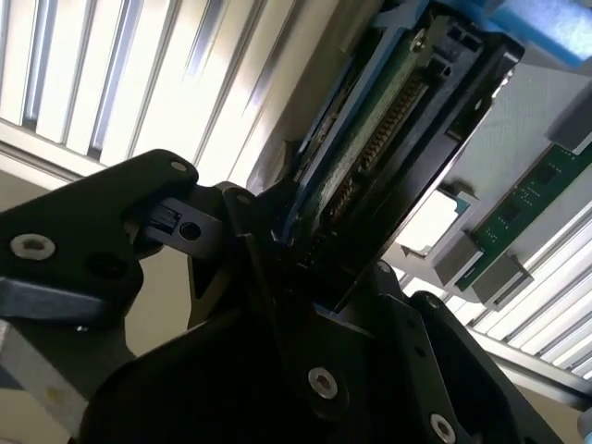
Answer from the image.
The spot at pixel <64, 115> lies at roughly 23.9 centimetres from the camera.
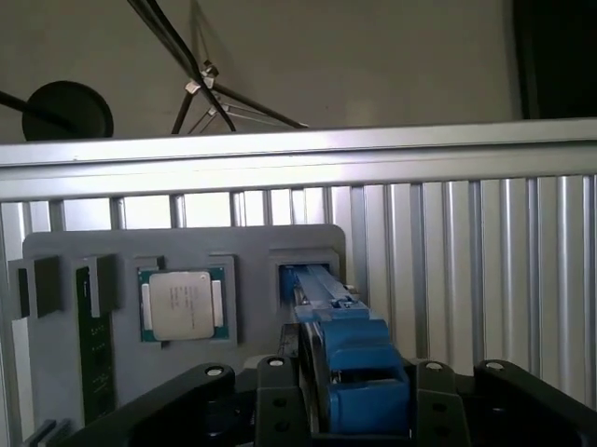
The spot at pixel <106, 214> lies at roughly 25.2 centimetres from the camera.
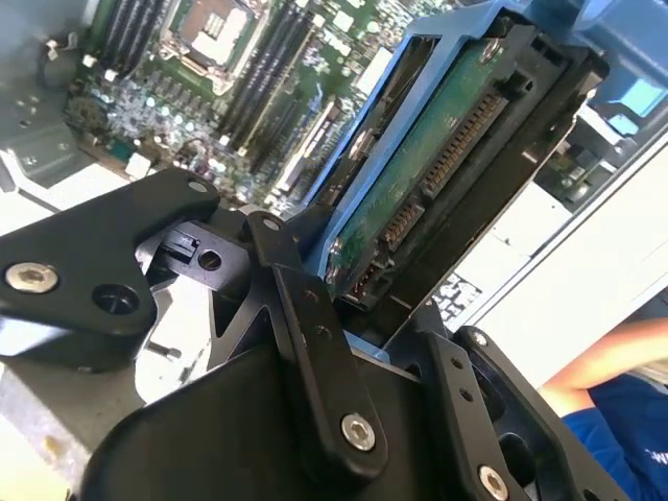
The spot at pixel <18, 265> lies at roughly 6.5 centimetres from the camera.
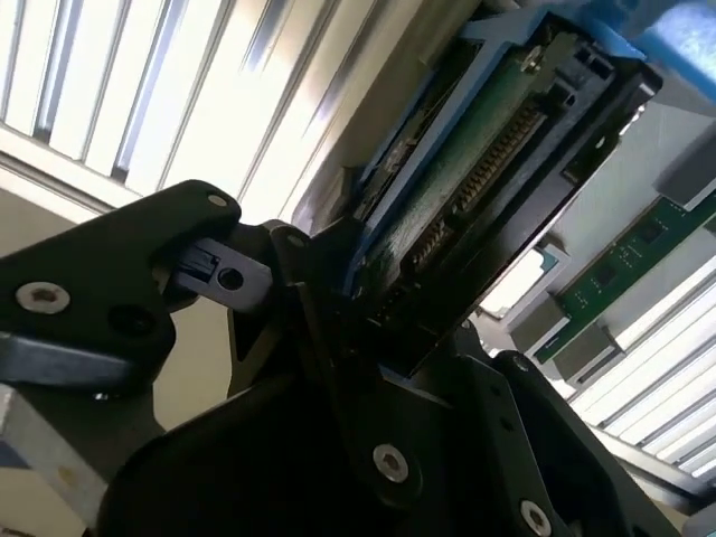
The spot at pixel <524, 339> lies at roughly 27.0 centimetres from the camera.
